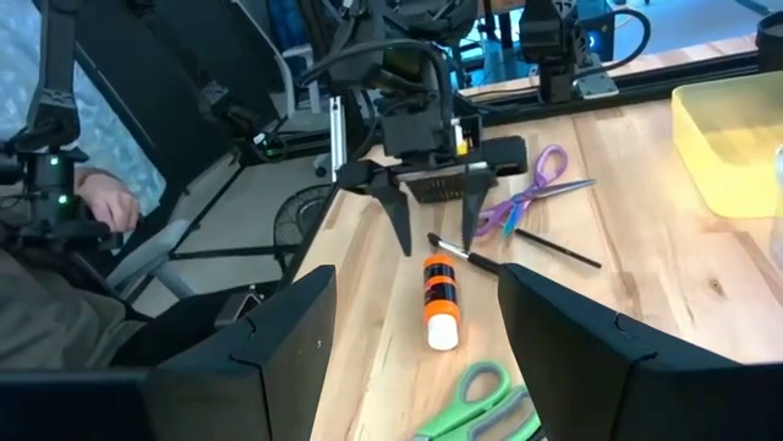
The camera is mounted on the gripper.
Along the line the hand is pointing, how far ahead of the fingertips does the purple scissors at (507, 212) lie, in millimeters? About 368 millimeters
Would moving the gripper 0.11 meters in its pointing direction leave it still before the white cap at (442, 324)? Yes
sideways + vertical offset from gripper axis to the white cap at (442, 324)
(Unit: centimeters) Right 3.6 centimeters / down 16.3 centimeters
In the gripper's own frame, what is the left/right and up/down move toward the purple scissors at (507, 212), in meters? Right 0.133 meters / down 0.112 meters
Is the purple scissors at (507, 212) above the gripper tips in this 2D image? Yes
